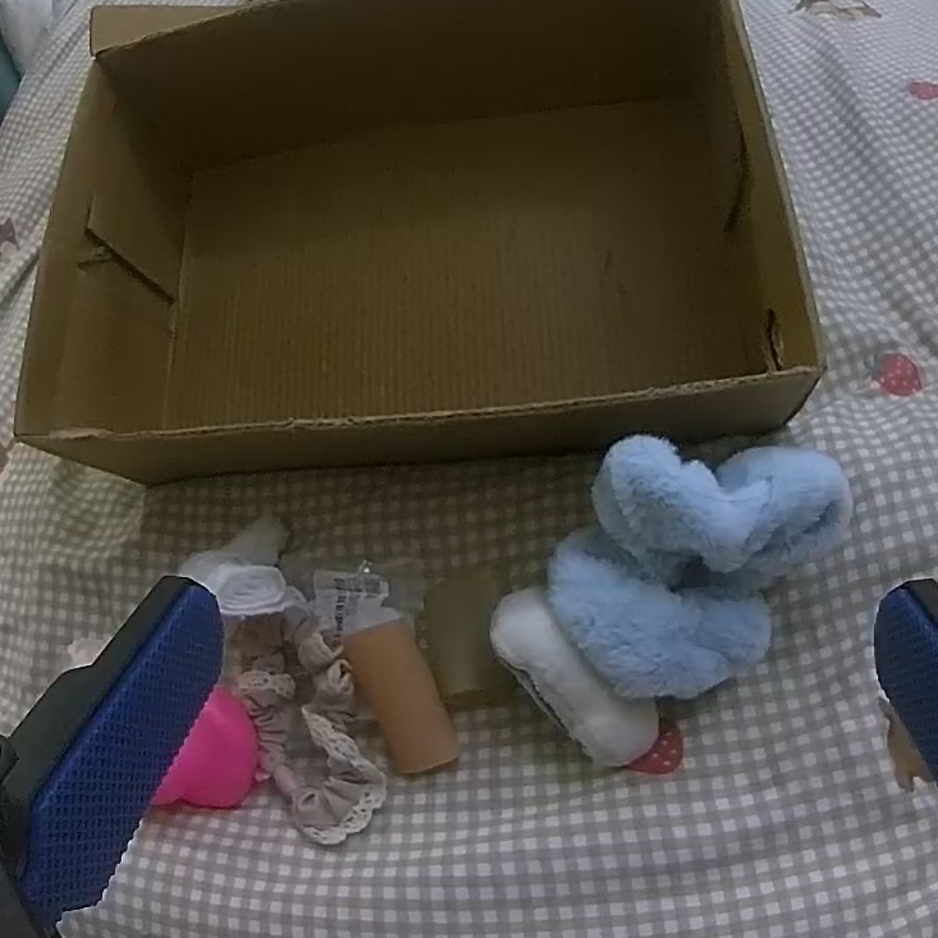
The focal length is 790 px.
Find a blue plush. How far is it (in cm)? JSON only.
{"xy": [655, 594], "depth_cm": 21.8}
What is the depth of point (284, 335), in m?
0.355
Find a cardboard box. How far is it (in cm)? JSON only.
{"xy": [477, 207], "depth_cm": 36.8}
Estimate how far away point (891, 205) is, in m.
0.367
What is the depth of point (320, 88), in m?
0.350
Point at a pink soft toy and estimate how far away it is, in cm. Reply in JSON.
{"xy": [214, 767], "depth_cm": 21.8}
